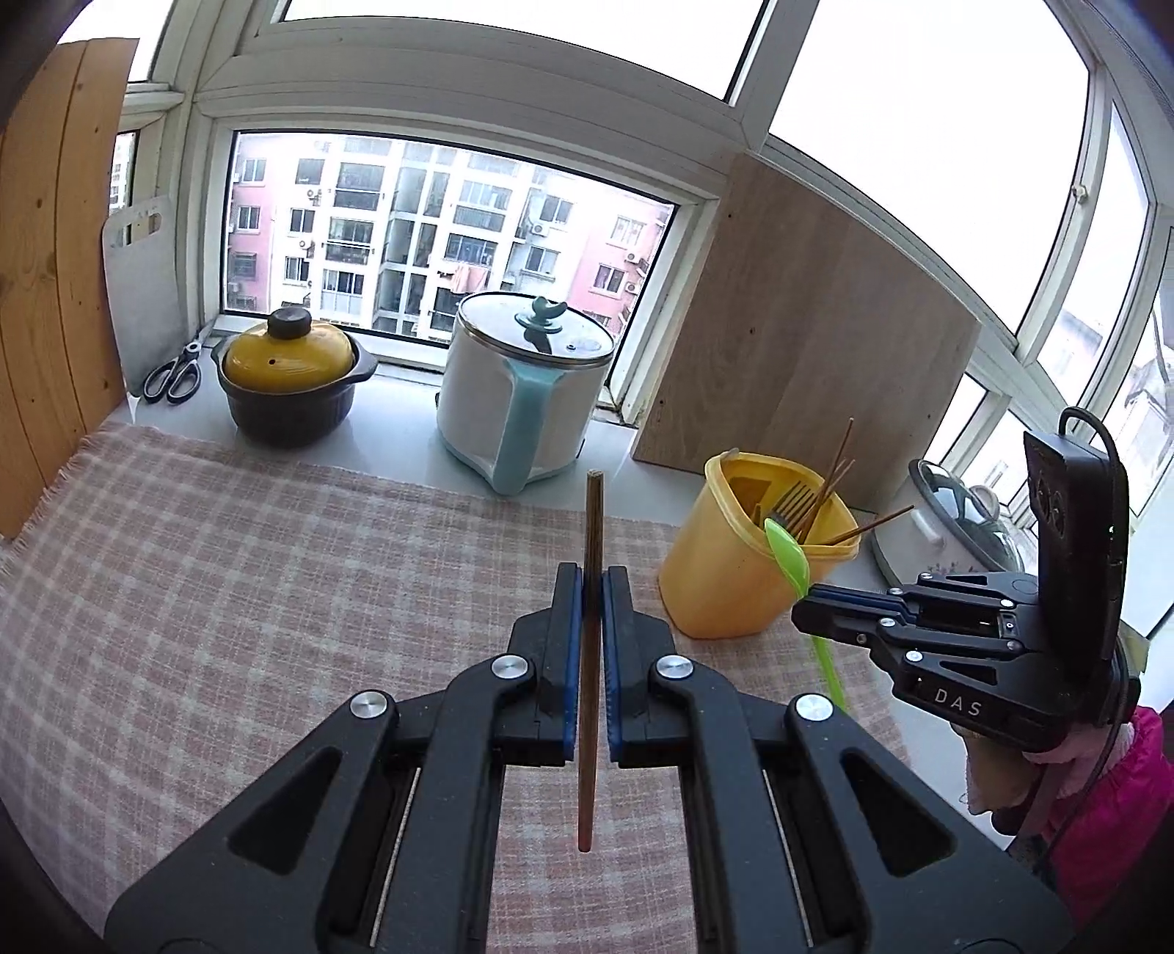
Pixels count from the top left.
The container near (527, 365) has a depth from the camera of 38.2 centimeters.
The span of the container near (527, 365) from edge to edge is 15.6 centimeters.
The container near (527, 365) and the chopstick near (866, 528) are 32.6 centimeters apart.
